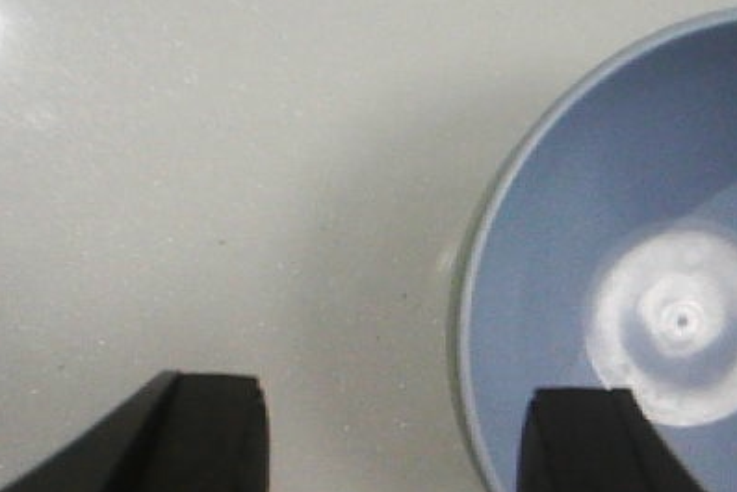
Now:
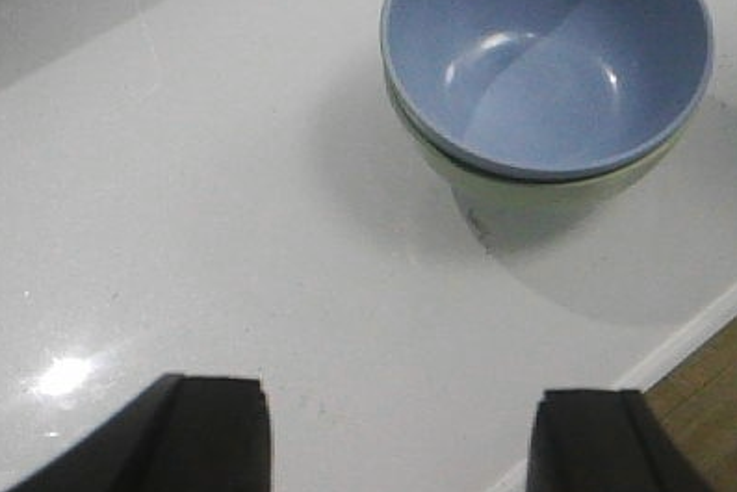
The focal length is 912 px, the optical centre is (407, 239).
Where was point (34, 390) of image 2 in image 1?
out of view
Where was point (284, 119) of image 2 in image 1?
[238, 276]
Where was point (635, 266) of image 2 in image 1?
out of view
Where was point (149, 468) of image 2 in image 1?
on the gripper
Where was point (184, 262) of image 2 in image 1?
out of view
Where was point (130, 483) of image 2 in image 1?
on the gripper
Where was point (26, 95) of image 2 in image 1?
out of view
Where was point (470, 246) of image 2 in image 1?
out of view
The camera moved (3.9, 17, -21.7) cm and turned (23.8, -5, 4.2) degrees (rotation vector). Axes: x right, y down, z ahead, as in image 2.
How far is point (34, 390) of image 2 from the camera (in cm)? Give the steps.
In image 1: out of view, so can't triangulate
Depth ≈ 37.9 cm
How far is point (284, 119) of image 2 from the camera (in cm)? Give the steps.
In image 1: (238, 276)
Lens distortion: small
With the camera's turn undone = (238, 276) rotated by (-23.8, 5, -4.2) degrees = (324, 694)
Parallax in y = 694 − 119 = 575 px
Pixels from centre = 694 − 239 = 455 px
Depth = (focal length × move down − pixels from centre × move ahead) / parallax = (912 × 17 − 455 × (-21.7)) / 575 = (15504 − (-9873.5)) / 575 = 25377.5 / 575 = 44.1 cm
